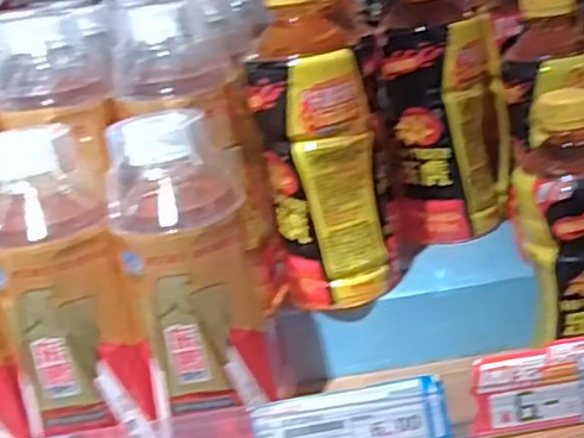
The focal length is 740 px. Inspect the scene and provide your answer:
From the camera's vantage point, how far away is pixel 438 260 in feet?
1.60

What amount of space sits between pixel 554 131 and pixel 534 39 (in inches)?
3.15

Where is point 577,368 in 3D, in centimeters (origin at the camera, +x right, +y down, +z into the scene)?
(14.9, 7.9, 36.5)

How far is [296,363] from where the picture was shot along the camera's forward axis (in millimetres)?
471

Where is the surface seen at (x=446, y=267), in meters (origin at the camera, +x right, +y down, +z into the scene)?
(0.102, 0.032, 0.475)

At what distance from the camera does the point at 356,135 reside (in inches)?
16.84

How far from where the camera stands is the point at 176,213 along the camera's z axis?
0.40m

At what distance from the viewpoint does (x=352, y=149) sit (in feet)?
1.42

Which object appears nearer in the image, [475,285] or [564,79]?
[564,79]

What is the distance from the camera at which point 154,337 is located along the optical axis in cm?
40.1

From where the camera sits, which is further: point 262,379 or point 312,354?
point 312,354

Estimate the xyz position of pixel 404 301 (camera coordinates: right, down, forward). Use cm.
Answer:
(7.2, 5.2, 45.8)

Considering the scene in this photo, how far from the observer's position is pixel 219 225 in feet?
1.27

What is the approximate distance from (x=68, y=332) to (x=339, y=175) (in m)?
0.16

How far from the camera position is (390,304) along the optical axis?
46.0 cm

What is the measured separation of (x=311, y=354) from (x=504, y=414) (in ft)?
0.45

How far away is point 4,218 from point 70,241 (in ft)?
0.13

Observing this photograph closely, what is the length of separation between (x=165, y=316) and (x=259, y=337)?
0.162 feet

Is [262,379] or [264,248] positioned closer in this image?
[262,379]

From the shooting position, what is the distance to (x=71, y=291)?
0.41 metres

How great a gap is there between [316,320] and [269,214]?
72mm
